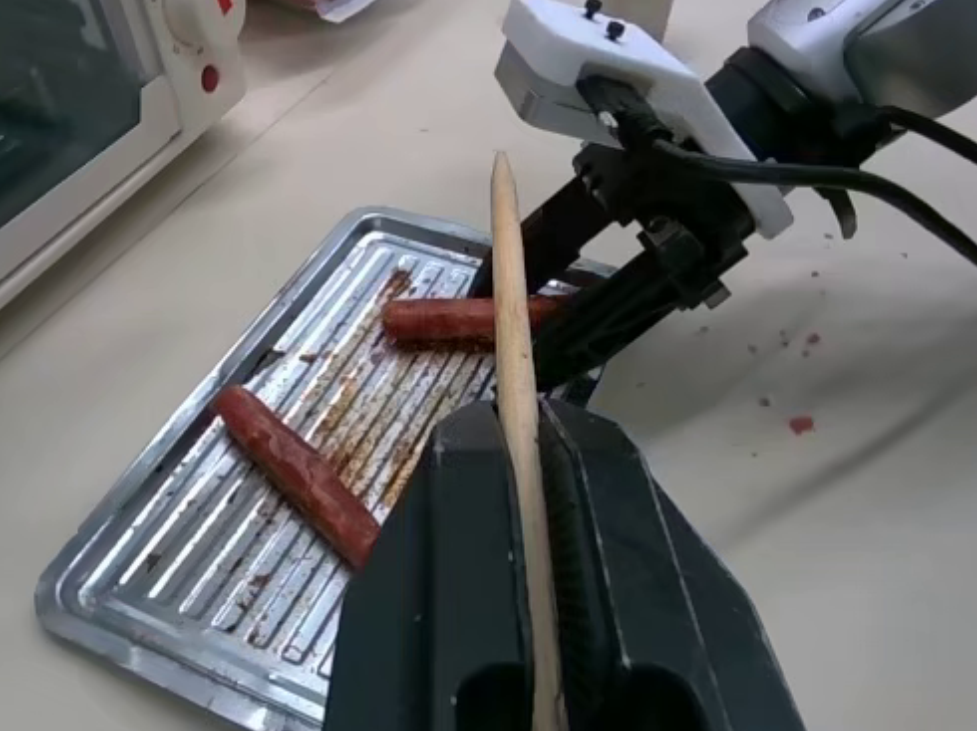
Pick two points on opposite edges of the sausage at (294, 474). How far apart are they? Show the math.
Real span ≈ 1.7 cm
Endpoints: (280, 490), (316, 453)
Apparent span = √((316 − 280)² + (490 − 453)²) = 52 px
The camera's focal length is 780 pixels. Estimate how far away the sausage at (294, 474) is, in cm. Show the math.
Depth = focal length × real span / apparent span = 780 × 1.7 / 52 = 25.5 cm
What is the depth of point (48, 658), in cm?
22.6
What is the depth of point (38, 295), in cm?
33.5
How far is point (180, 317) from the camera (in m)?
0.326
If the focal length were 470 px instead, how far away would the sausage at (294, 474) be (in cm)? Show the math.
Depth = focal length × real span / apparent span = 470 × 1.7 / 52 = 15.4 cm
